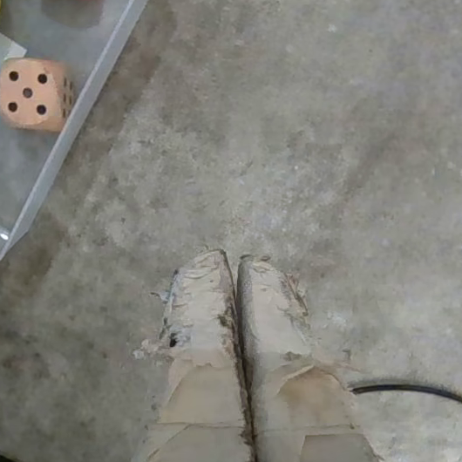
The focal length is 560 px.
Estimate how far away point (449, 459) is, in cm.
53.0
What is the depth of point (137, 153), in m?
0.487
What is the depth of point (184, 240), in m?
0.500
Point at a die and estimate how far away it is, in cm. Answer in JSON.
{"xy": [32, 83], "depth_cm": 42.0}
